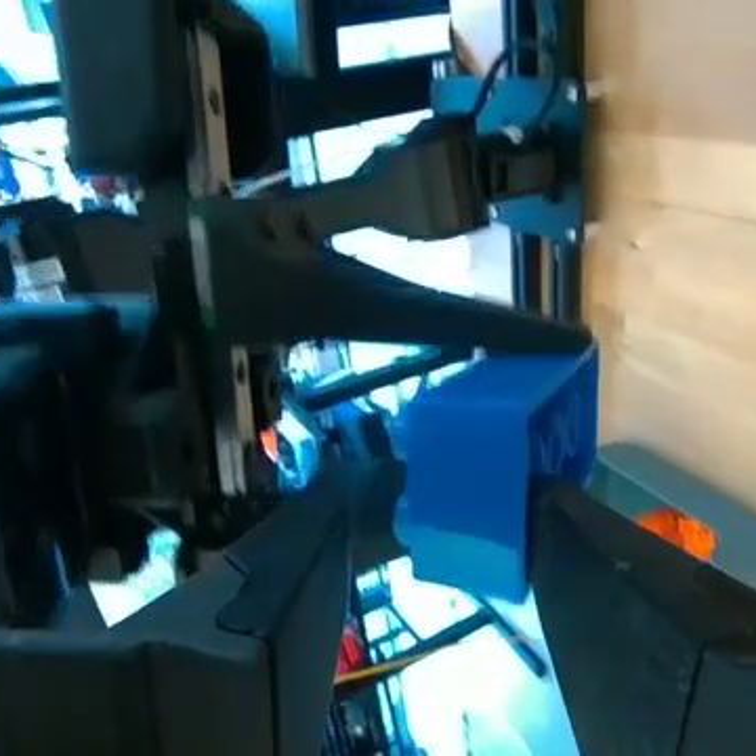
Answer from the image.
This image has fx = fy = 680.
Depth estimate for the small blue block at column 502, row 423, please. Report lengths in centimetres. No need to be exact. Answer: About 11 centimeters from the camera.
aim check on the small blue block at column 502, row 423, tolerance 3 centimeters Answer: Yes
